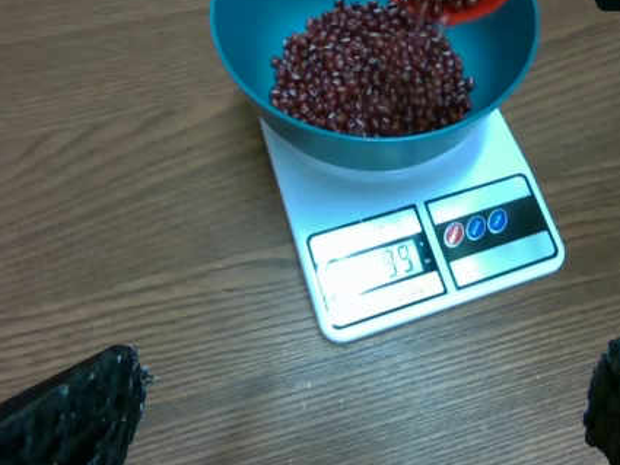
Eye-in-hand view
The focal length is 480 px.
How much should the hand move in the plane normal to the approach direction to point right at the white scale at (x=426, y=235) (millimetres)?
30 millimeters to the right / 66 millimeters down.
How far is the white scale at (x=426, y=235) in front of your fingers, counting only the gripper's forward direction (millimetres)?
172 millimeters.
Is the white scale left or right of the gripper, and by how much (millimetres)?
30 millimeters to the right.
